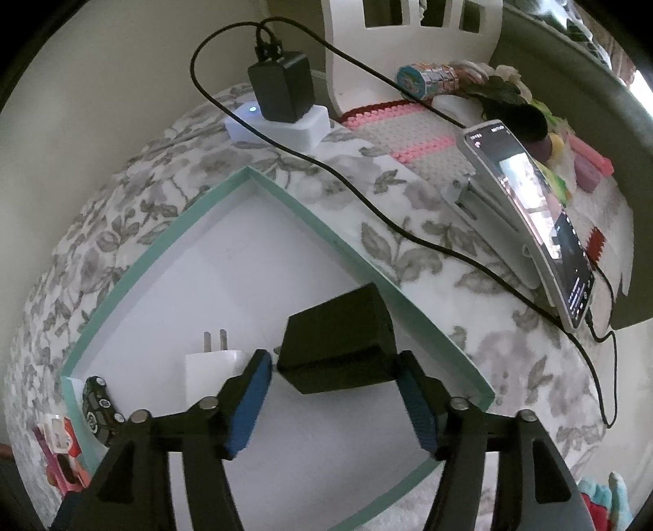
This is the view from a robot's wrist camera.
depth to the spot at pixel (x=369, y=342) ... 0.088 metres.
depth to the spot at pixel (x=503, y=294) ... 0.149 metres.
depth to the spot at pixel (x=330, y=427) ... 0.131 metres.
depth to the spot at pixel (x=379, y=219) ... 0.180 metres.
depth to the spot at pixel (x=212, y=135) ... 0.258 metres.
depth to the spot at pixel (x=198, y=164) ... 0.236 metres.
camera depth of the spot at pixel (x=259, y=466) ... 0.124 metres.
